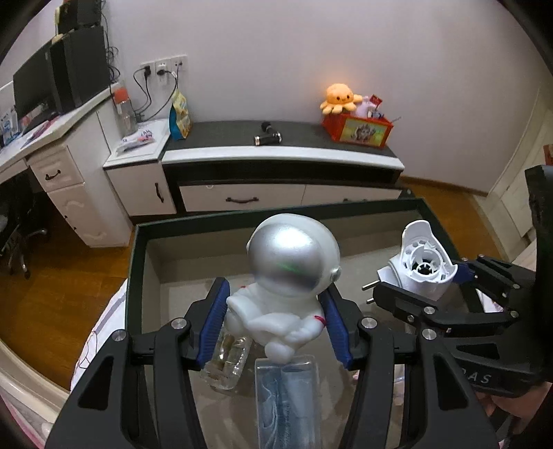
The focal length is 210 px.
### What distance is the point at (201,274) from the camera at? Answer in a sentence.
The depth of the point at (201,274) is 177 mm.

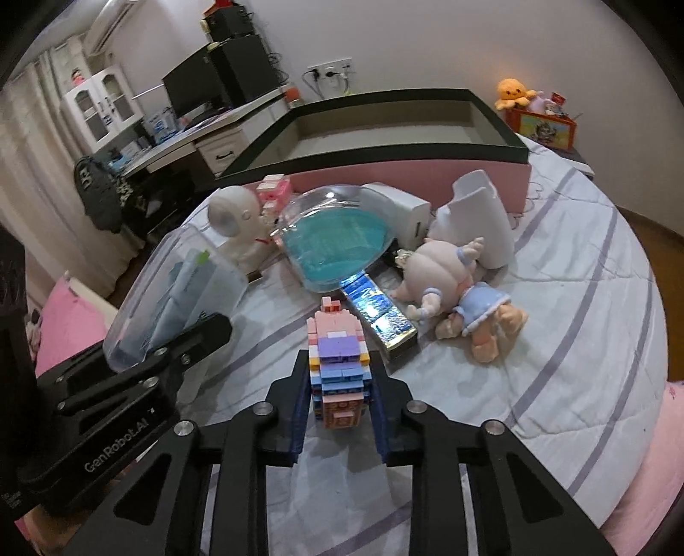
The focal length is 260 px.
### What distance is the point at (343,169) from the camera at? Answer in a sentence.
The depth of the point at (343,169) is 193 mm.

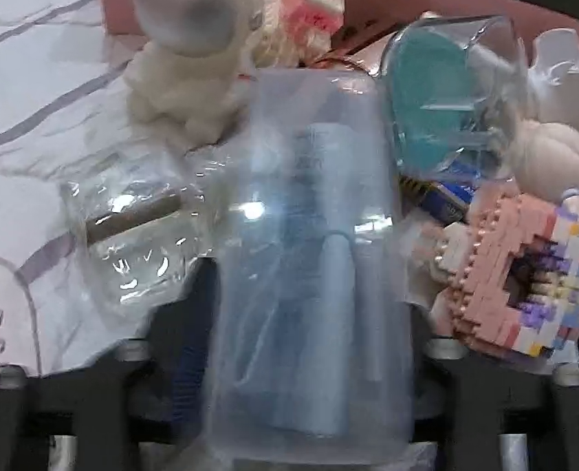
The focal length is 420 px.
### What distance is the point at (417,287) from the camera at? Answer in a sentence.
The depth of the point at (417,287) is 137 mm.

